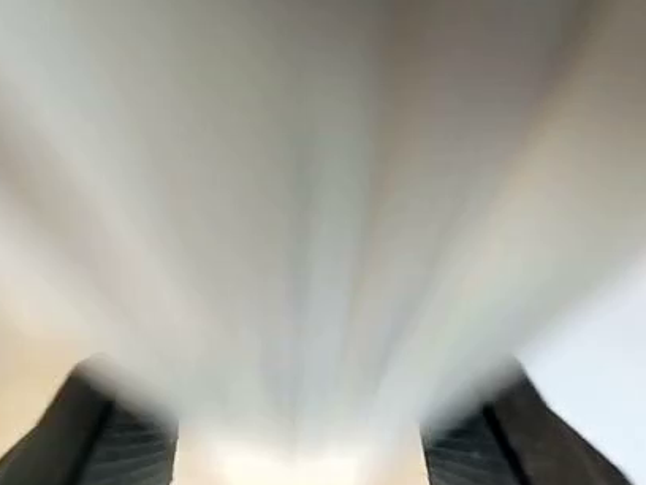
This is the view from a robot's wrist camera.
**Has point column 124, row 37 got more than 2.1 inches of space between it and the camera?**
yes

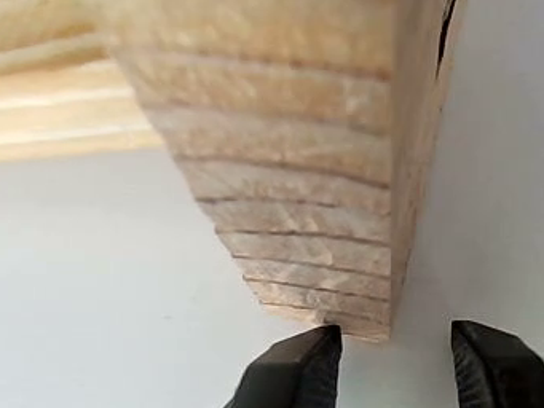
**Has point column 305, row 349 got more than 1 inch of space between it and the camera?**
yes

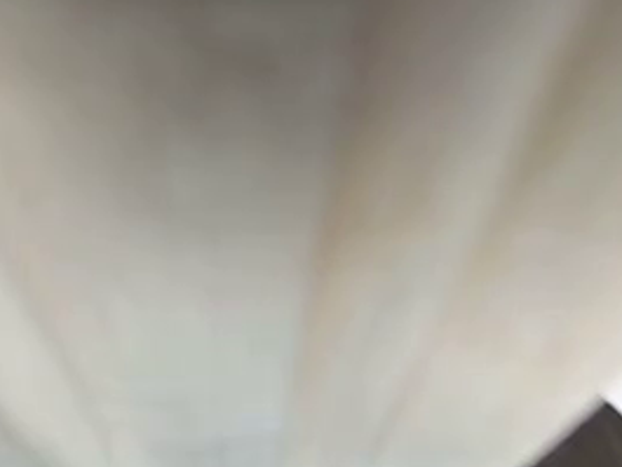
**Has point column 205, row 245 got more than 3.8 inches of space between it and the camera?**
no

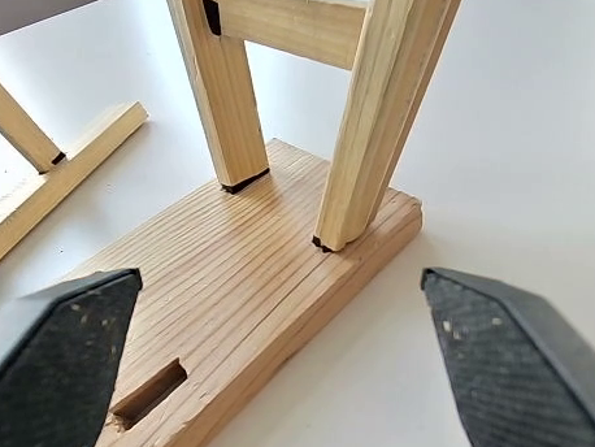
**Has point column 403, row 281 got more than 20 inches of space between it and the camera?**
no

